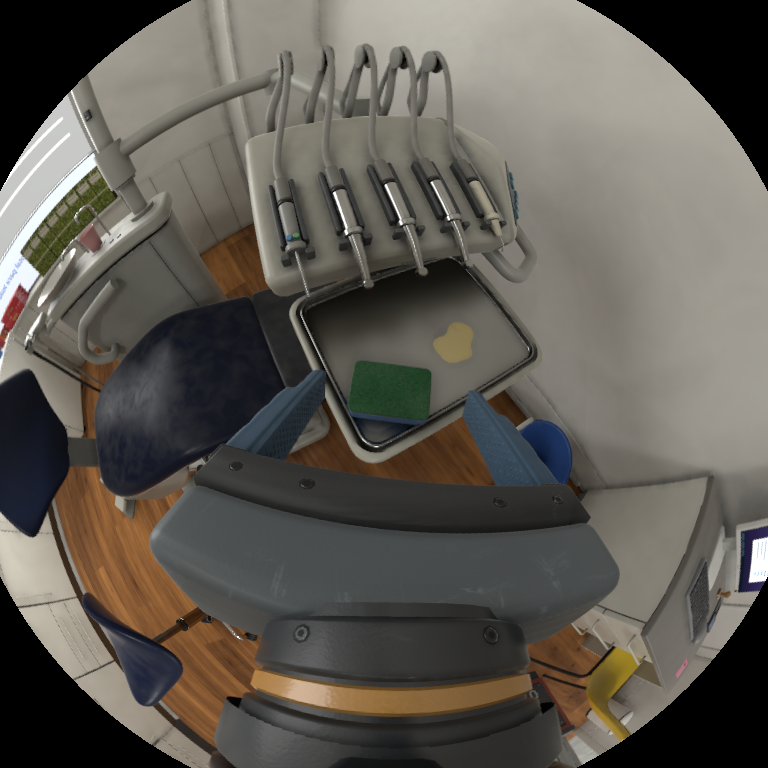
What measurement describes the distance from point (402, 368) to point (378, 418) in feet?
0.218

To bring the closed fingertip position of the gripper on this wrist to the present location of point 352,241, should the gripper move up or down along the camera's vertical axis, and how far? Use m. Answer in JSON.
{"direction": "up", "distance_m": 0.161}

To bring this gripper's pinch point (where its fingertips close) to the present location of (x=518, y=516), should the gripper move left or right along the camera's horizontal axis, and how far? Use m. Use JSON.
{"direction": "right", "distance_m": 0.030}

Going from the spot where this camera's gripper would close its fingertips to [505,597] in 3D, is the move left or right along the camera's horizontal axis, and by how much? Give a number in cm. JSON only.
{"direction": "right", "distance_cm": 1.6}

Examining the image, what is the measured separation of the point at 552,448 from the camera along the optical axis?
86.7 centimetres

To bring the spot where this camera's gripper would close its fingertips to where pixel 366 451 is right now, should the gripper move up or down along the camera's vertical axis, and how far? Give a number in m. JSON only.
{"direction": "down", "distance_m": 0.071}

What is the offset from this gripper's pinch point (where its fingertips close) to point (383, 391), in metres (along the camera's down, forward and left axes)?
(0.001, 0.091, 0.011)

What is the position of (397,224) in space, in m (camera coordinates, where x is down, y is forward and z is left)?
(-0.185, 0.261, -0.016)

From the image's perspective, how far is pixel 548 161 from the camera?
383 mm

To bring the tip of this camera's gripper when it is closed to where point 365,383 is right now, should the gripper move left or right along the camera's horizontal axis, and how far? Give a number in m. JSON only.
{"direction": "left", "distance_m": 0.032}

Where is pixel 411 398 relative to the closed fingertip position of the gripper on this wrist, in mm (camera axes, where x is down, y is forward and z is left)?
(9, 90, -22)

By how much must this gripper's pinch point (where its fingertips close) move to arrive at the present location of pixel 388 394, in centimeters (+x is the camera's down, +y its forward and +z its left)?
(0.4, 9.0, 0.5)

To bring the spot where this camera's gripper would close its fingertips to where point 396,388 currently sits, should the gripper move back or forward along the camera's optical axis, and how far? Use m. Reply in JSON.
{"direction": "forward", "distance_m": 0.093}

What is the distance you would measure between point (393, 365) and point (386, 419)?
65 mm

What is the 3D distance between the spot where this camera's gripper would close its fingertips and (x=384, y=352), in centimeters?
15.5

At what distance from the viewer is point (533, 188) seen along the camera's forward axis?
0.478 metres

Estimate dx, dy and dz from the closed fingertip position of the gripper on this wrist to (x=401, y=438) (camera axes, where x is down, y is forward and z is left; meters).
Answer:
(0.059, 0.108, -0.012)

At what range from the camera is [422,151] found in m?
0.277

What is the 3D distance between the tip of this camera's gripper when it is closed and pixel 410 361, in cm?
15.0

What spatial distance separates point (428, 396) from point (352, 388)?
0.089 metres
